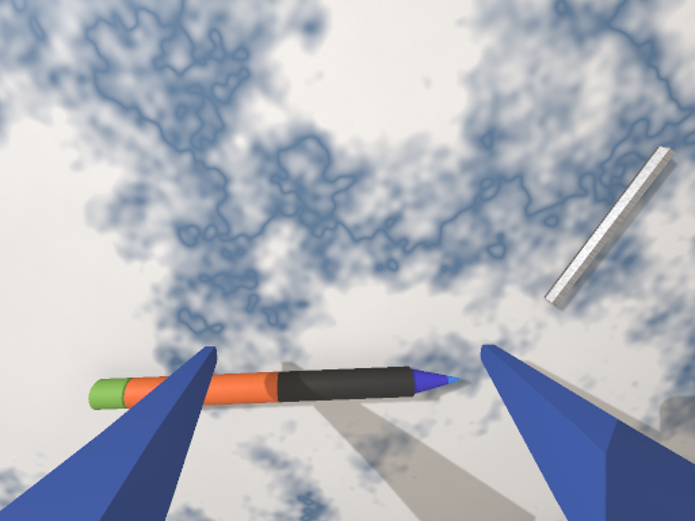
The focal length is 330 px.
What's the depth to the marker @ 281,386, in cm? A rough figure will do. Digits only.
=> 13
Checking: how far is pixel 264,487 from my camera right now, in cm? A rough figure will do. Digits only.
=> 16
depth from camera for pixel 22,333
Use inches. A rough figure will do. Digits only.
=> 5
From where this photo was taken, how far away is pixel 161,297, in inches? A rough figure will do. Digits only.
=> 5
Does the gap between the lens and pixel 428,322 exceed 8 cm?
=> yes
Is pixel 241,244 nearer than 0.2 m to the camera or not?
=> yes
